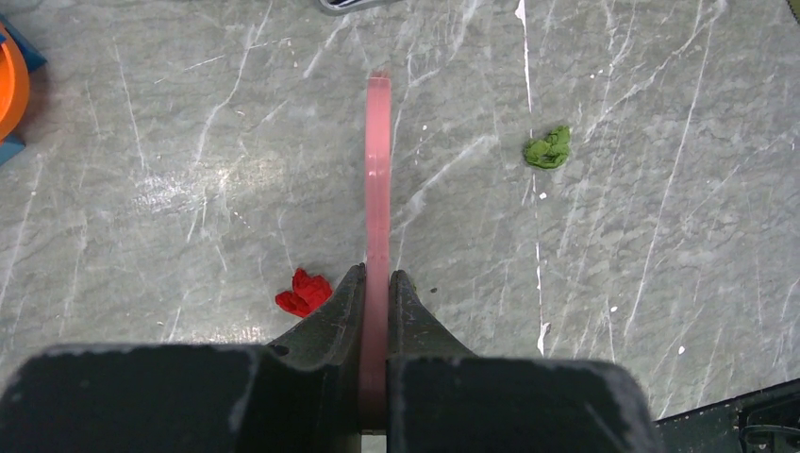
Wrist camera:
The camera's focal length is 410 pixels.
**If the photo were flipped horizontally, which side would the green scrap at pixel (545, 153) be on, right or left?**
Left.

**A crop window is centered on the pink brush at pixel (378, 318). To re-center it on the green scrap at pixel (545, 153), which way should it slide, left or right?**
Right.

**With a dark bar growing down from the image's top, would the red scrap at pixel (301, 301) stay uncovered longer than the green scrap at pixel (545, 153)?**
Yes.

